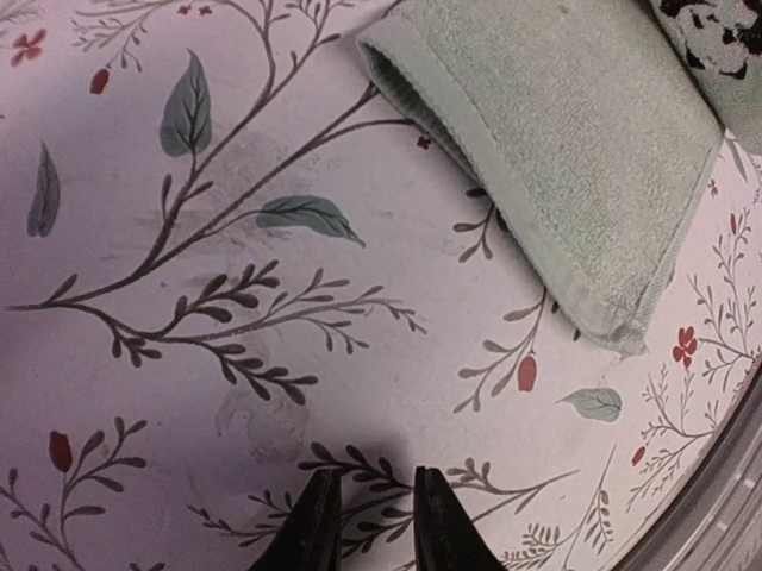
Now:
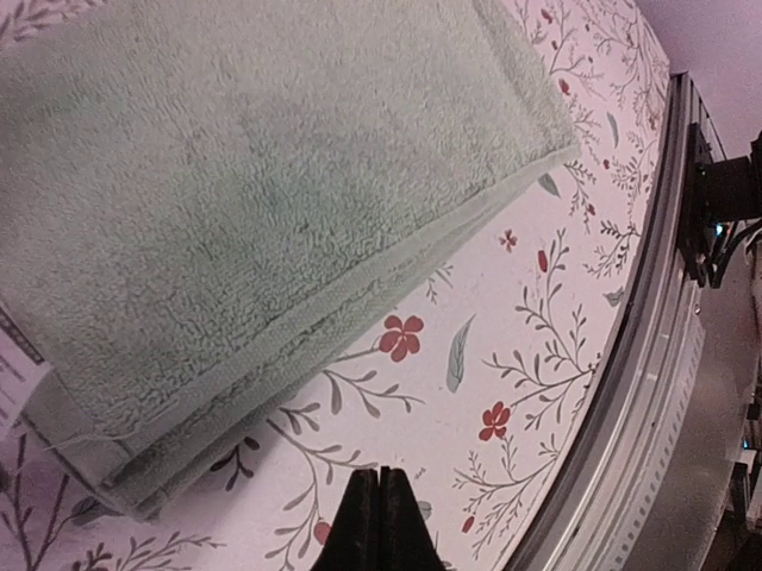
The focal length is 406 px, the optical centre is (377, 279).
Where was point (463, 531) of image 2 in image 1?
[632, 461]
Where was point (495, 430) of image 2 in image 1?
[684, 355]
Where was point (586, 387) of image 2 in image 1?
[745, 373]
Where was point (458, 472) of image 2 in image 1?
[650, 381]
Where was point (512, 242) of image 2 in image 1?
[715, 191]
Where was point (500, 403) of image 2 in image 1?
[692, 330]
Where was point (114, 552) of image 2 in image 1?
[284, 281]
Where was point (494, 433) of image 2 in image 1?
[683, 358]
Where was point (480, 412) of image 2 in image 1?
[678, 325]
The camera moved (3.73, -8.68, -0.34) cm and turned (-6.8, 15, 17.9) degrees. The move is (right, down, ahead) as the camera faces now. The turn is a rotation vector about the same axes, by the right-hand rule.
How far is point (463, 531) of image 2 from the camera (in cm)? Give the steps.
In image 1: (632, 461)
Lens distortion: too large to triangulate
Depth ≈ 15.5 cm
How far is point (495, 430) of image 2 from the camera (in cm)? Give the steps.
In image 1: (684, 355)
Lens distortion: too large to triangulate
Depth ≈ 16.6 cm
